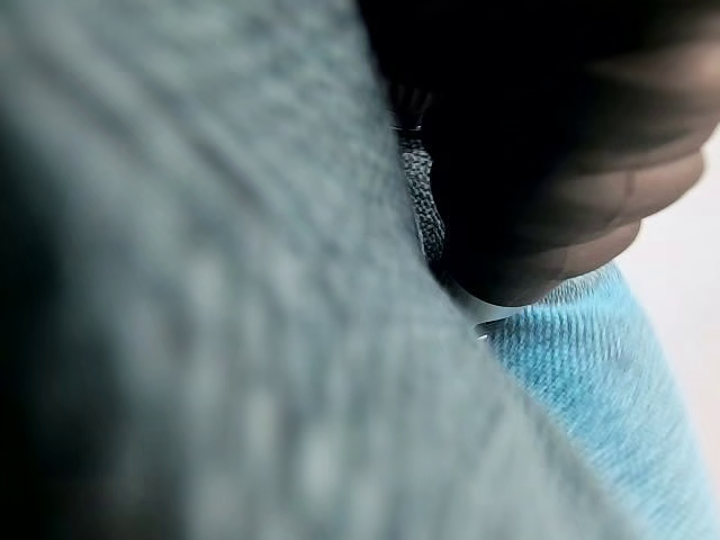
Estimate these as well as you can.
- Distance of pixel (235, 480) from the lens? Reply in plain English.
- The distance between the lens and pixel (235, 480) is 1.9 inches.
- Does pixel (367, 142) fall at a range of less than 4.9 inches from the camera?
- yes
- Say the depth of pixel (183, 251). Reply in plain English.
- Pixel (183, 251) lies at roughly 2.1 inches from the camera.
- Give the depth of pixel (466, 439) relative to the camera. Reply in plain English.
- Seen from the camera, pixel (466, 439) lies at a depth of 1.9 inches.
- What distance is pixel (294, 39) from the camera at? Reply in plain English.
- The depth of pixel (294, 39) is 2.0 inches.
